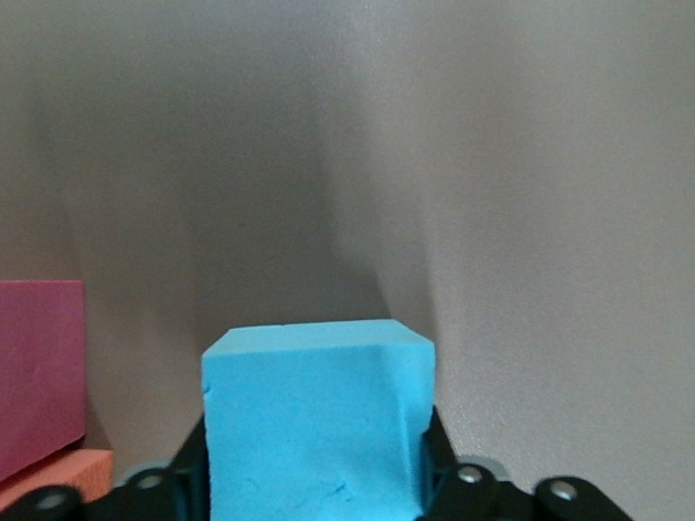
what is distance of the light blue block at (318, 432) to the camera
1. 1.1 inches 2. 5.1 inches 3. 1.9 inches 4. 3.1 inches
2
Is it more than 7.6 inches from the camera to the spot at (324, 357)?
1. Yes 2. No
2
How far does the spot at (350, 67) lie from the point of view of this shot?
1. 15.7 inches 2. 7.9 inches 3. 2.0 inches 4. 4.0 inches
2
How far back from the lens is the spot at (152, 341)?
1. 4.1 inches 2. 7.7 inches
2
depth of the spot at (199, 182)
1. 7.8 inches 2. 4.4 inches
1
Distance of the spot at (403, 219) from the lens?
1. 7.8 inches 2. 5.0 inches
1
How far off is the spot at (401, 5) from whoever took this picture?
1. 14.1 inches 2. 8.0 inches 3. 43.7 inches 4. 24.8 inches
2
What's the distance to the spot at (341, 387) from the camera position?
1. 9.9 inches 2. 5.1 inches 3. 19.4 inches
2
